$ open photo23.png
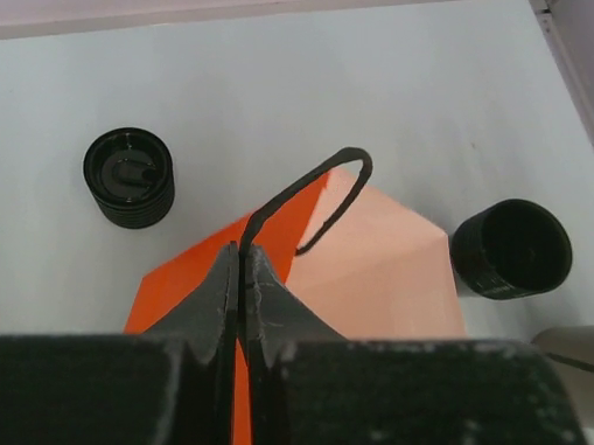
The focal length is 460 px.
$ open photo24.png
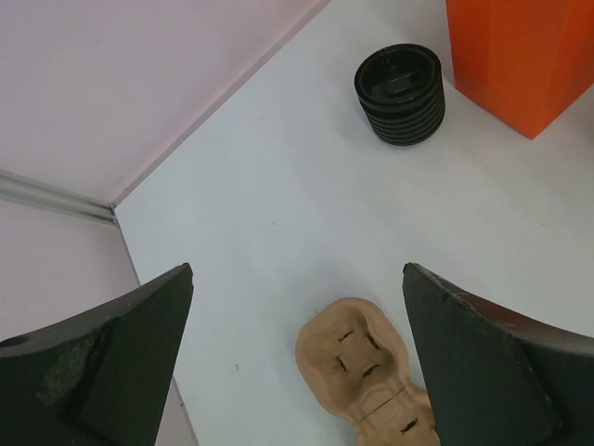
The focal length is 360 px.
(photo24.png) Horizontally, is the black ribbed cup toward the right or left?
right

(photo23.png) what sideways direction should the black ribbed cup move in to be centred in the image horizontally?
right

